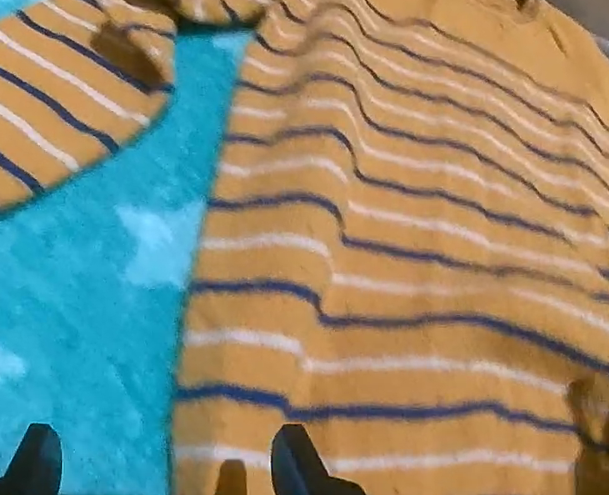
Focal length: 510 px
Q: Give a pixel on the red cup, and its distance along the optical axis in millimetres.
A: I don't see any red cup in this image.
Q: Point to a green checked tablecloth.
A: I don't see a green checked tablecloth.
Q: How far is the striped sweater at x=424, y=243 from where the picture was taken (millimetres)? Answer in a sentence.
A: The depth is 244 millimetres.
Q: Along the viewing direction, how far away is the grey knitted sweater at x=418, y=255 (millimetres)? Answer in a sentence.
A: I don't see any grey knitted sweater in this image.
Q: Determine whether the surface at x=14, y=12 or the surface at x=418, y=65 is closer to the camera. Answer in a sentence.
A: It looks like the surface at x=14, y=12 is nearer.
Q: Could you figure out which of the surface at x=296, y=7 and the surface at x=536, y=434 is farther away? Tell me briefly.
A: Looks like the surface at x=296, y=7.
